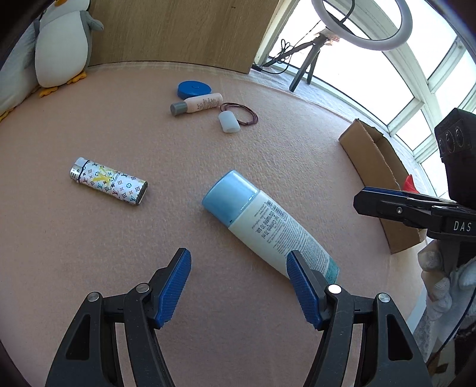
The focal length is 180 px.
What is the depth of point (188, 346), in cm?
9.8
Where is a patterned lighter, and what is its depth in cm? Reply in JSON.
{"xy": [109, 185], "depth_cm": 12.2}
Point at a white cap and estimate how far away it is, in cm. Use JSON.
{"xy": [228, 121], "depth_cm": 20.7}
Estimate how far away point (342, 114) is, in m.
0.455
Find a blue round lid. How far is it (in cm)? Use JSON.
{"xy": [194, 88], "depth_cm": 21.9}
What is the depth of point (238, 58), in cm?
30.7
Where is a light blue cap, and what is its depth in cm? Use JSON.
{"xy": [231, 197], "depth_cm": 13.6}
